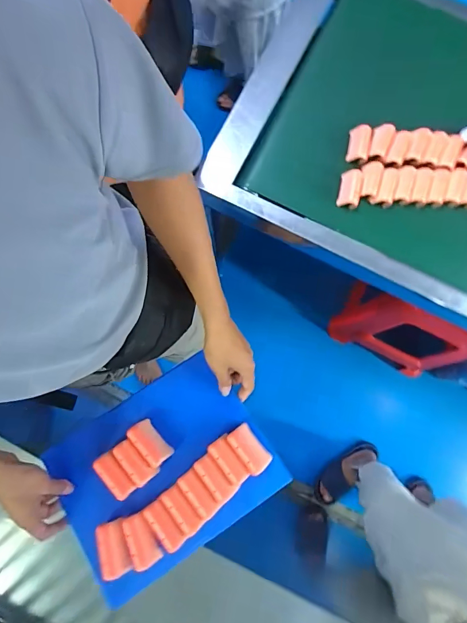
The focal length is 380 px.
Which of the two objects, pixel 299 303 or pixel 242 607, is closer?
pixel 242 607

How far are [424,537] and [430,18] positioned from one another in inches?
47.74

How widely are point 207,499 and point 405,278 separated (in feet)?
1.895

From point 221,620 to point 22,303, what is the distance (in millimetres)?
663

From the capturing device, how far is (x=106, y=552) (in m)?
0.572

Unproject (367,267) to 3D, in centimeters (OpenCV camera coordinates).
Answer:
(28.2, -9.4, 79.4)

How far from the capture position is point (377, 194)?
79.3cm

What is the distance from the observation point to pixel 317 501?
1.405 meters

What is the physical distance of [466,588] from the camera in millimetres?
662

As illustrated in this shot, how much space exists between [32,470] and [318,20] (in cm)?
123.6

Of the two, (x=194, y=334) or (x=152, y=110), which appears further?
(x=194, y=334)

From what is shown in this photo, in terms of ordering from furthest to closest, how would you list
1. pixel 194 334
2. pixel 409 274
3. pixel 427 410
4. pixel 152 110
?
1. pixel 427 410
2. pixel 194 334
3. pixel 409 274
4. pixel 152 110

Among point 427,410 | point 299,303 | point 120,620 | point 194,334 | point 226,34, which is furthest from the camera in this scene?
point 427,410

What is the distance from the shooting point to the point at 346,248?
2.600 ft

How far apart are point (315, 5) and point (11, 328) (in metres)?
1.153

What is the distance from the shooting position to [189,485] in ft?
1.952

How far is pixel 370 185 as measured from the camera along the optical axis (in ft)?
2.607

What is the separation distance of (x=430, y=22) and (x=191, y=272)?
92.5cm

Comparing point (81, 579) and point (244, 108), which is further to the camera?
point (244, 108)

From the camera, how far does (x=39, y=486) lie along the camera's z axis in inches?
22.22

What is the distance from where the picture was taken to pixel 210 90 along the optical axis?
1.608 m

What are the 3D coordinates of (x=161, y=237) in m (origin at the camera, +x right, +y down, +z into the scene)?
(-0.099, -0.102, 0.518)

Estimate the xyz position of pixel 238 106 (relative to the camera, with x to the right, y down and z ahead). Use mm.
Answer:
(11, -464, 856)
